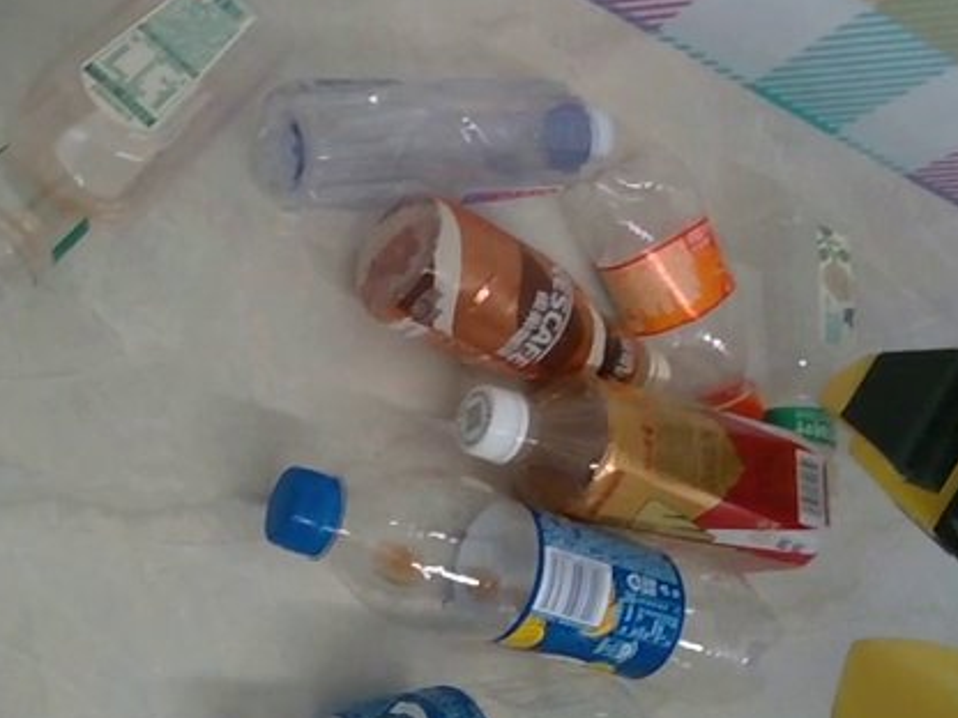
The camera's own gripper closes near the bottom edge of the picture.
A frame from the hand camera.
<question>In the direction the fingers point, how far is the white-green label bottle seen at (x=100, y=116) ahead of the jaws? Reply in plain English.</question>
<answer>24.1 cm.</answer>
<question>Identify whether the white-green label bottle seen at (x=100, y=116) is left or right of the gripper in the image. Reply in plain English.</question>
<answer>Left, I think.</answer>
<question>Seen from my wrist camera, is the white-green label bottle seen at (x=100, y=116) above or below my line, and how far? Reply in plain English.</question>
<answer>Moving 0.9 cm up aligns it.</answer>
